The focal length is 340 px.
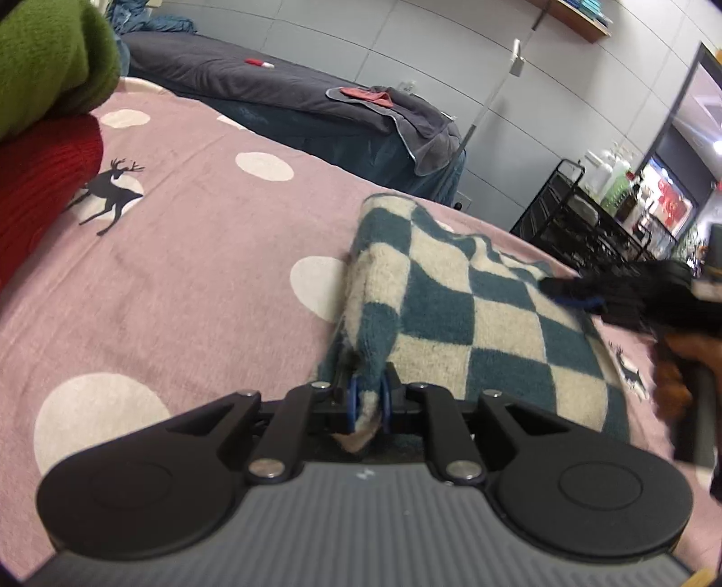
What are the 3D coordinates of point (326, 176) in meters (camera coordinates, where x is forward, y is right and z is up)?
(0.379, -0.043, 0.135)

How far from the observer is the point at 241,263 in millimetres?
210

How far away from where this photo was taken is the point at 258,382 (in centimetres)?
15.5

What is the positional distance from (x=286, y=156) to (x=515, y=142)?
120.6 cm

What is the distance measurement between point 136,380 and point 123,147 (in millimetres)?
252

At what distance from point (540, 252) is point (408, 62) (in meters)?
1.190

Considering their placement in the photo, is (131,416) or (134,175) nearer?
(131,416)

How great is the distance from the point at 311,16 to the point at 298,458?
5.782ft

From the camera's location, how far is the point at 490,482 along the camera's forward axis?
58mm

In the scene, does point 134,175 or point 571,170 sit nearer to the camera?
point 134,175

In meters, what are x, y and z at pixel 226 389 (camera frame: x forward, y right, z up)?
(0.143, -0.064, -0.046)

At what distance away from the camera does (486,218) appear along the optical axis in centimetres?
140.9

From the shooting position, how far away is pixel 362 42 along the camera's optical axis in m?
1.198

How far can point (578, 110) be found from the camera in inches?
40.85

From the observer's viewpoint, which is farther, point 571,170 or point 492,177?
point 492,177

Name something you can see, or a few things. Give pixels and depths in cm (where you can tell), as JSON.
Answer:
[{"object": "pink spotted bedspread", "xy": [190, 289], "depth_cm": 17.5}, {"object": "teal-and-cream checkered fleece garment", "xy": [465, 312]}, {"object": "black rack", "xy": [582, 217], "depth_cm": 86.2}, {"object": "green folded garment", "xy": [50, 63]}]

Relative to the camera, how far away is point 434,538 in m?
0.043

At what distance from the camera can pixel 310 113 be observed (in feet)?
2.446
